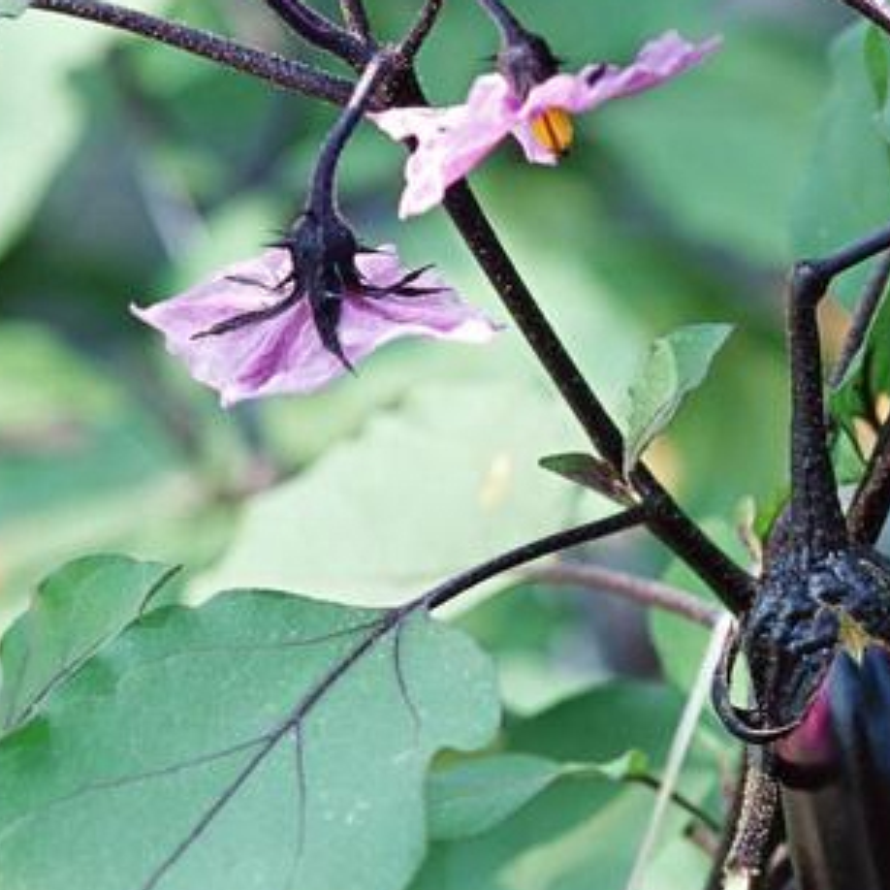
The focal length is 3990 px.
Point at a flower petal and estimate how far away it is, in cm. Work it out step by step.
Location: (295, 330)
Edges: (132, 312), (484, 315)
Size in the image = √((484 − 132)² + (315 − 312)²) = 352 px
Real size ≈ 5.4 cm
Depth = focal length × real size / size in the image = 3990 × 5.4 / 352 = 61.2 cm
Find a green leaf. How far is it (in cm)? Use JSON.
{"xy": [175, 827], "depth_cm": 57.8}
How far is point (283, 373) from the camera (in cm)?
60.6
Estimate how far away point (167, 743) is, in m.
0.589
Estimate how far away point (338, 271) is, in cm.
59.5
